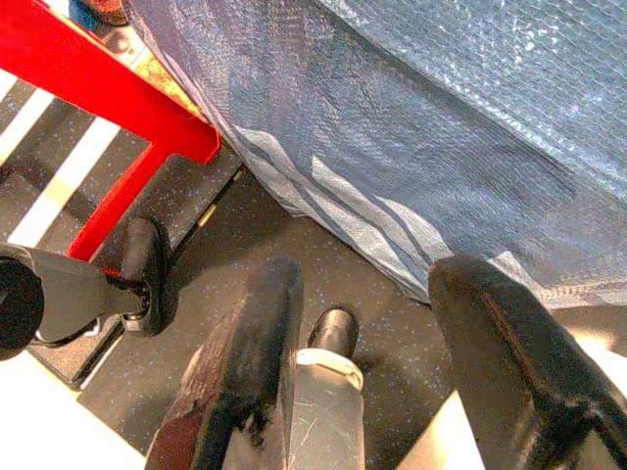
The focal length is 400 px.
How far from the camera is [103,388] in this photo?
67.7 cm

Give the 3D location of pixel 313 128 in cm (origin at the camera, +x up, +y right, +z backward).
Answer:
(5.9, 0.1, -23.0)

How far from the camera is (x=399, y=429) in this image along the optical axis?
0.623m

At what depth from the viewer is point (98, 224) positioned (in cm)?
54.7

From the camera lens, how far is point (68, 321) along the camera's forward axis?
0.409 m

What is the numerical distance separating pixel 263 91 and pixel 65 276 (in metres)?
0.297

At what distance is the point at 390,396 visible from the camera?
2.049 ft

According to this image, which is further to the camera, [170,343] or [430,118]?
[170,343]

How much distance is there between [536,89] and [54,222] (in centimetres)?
76.6

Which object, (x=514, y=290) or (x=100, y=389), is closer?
(x=514, y=290)

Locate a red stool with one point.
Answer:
(108, 88)

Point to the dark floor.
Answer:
[294,255]

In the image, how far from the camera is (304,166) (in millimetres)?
288

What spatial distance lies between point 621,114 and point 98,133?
2.409 feet

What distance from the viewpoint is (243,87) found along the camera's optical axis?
26.0 cm

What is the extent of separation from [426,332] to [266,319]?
0.597 meters

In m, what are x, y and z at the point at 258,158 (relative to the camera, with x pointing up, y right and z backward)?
(0.062, -0.046, -0.340)

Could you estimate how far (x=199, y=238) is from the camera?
66.1 cm

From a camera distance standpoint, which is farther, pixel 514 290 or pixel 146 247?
pixel 146 247
